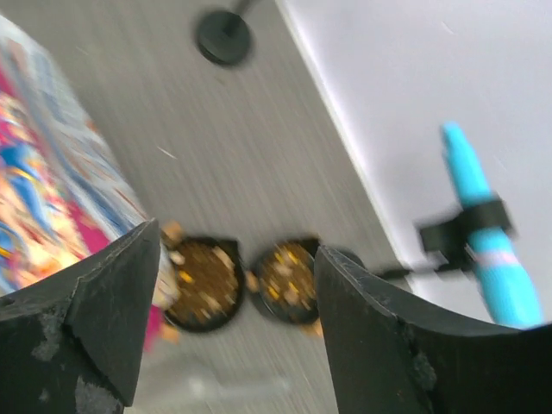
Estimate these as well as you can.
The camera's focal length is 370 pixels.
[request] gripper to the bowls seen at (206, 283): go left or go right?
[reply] Left
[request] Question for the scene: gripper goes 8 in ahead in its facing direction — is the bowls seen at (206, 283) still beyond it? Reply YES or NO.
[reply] NO
